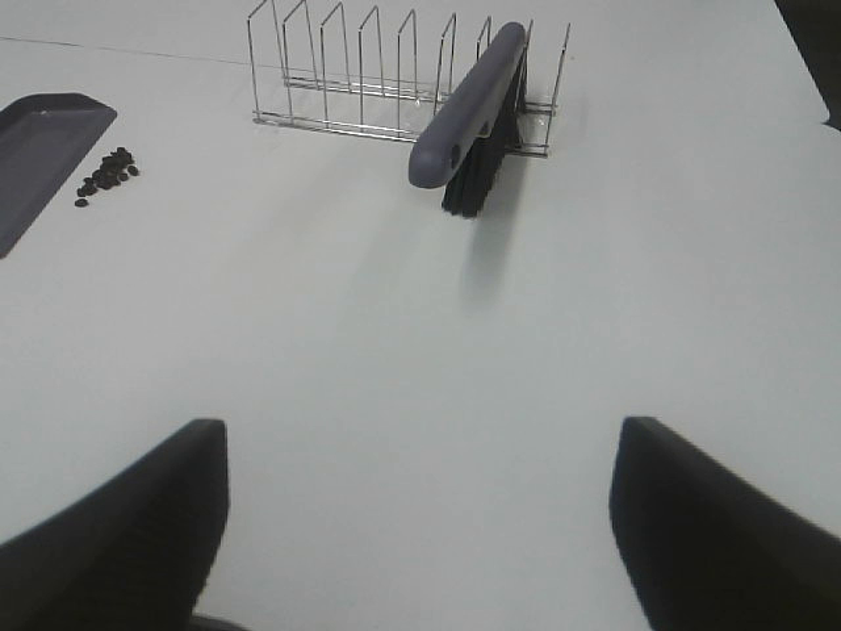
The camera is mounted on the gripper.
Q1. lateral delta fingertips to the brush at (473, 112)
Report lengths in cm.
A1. 4.4cm right

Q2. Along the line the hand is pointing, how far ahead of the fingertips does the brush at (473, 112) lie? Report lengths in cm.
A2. 36.6cm

